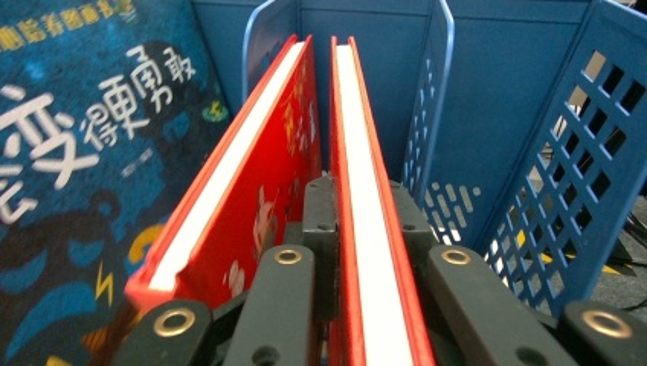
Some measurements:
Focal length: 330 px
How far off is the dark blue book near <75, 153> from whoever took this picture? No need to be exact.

About 6 in from the camera.

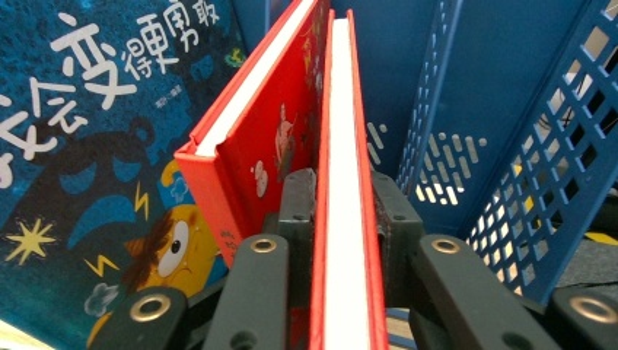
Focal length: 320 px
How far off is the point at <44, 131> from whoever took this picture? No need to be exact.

About 5 in from the camera.

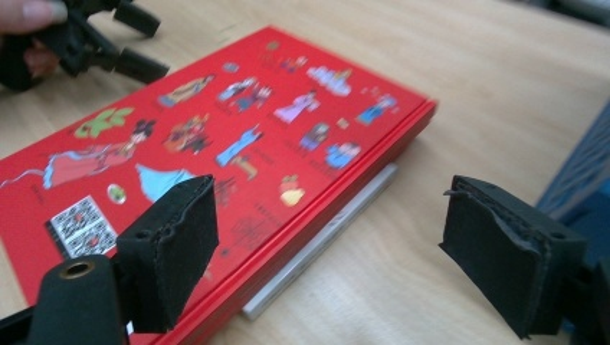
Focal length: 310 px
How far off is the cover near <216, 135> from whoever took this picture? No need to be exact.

About 8 in from the camera.

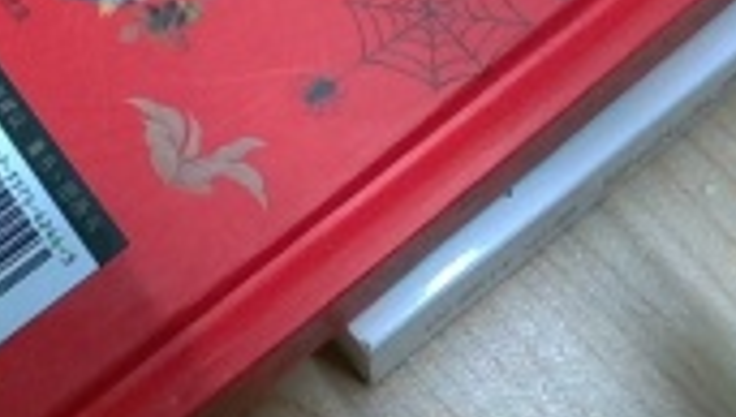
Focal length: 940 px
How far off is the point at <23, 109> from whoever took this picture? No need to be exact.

About 4 in from the camera.

